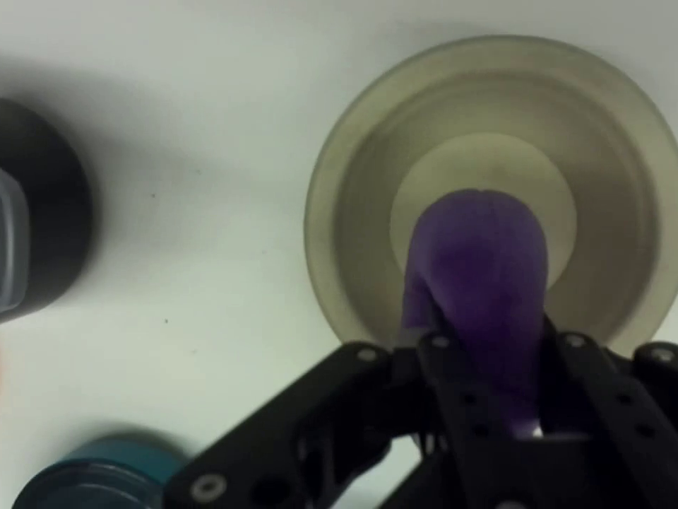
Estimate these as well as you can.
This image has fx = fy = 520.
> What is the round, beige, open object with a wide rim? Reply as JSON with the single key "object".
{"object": "bowl"}
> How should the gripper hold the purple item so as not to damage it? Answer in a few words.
Grip it gently, without squeezing hard
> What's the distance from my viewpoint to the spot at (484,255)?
Around 13.7 cm.
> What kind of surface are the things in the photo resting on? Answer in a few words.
A plain white surface
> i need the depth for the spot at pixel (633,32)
The camera is 22.0 cm from the spot at pixel (633,32).
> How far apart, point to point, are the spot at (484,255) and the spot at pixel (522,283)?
Close to 1.3 cm.
